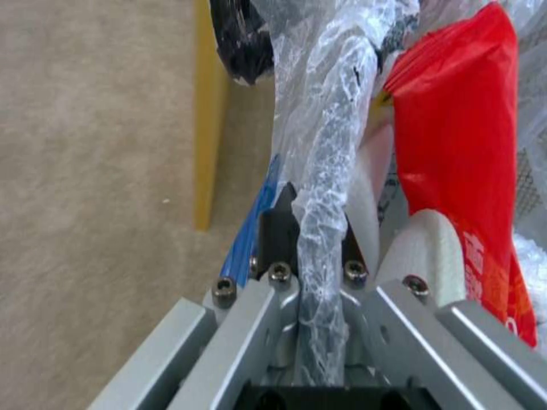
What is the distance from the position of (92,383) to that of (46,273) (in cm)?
14.0

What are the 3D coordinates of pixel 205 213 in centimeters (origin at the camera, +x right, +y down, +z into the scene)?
(-10.4, 0.7, 42.7)

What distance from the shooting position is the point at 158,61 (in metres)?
0.638

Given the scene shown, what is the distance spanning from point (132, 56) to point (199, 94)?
1.395 feet

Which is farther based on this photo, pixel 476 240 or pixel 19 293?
pixel 19 293

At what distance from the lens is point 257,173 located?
0.548 meters

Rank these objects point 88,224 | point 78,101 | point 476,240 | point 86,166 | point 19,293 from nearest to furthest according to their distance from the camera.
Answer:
1. point 476,240
2. point 19,293
3. point 88,224
4. point 86,166
5. point 78,101

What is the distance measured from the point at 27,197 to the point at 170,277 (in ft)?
0.800

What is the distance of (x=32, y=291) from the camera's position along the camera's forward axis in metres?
0.372

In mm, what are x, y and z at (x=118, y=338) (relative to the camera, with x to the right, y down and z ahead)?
(-207, 132, 370)

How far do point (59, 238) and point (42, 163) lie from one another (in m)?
0.122

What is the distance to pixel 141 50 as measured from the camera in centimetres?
64.0

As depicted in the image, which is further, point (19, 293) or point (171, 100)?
point (171, 100)

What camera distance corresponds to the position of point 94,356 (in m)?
0.356

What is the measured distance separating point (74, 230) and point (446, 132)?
0.486m

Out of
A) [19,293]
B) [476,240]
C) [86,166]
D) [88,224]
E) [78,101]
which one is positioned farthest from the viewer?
[78,101]

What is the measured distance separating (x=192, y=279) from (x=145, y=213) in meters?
0.121

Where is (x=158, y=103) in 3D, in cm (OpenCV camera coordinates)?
(-23.7, -16.2, 57.5)

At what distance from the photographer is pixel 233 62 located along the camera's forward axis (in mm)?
146

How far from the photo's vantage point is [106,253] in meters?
0.417

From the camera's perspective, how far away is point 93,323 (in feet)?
1.220

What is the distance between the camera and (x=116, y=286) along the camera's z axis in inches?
15.71

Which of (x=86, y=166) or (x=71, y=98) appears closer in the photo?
(x=86, y=166)
